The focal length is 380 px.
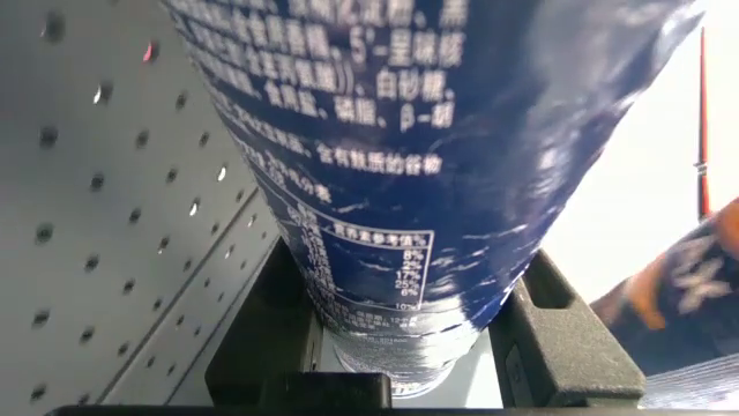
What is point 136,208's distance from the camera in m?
0.170

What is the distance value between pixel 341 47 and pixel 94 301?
7.04 inches

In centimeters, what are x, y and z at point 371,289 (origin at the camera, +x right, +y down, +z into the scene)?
(0.1, 1.3, 6.5)

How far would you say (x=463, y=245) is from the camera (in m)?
0.054

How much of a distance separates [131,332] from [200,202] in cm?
7.1

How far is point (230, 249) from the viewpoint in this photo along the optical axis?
0.242 meters

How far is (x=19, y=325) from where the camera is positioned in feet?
0.453

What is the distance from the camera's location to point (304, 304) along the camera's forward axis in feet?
0.283

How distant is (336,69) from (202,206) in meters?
0.191

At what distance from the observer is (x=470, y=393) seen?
0.713 ft

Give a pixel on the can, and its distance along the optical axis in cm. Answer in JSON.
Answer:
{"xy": [393, 173], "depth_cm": 4.3}

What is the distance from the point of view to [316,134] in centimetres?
4.2

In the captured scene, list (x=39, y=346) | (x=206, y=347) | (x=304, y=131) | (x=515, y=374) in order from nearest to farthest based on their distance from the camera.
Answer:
(x=304, y=131)
(x=515, y=374)
(x=39, y=346)
(x=206, y=347)

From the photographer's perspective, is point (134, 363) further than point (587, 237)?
No

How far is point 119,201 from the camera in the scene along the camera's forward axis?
0.159 metres

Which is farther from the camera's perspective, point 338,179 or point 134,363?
point 134,363

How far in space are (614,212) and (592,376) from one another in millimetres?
277

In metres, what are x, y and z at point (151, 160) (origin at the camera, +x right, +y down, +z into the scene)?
(-0.093, -0.025, 0.166)
